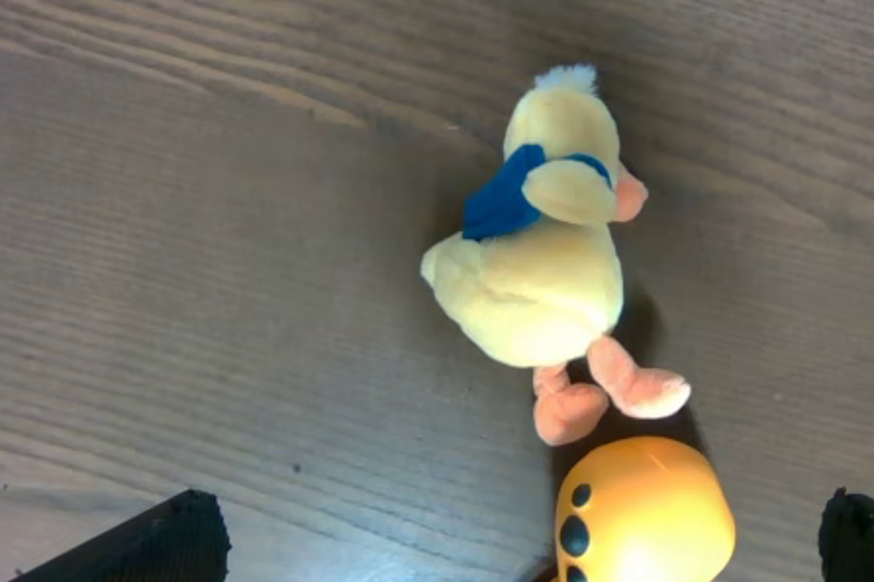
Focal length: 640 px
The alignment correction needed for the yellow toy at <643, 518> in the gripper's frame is 4 cm right and 9 cm down.
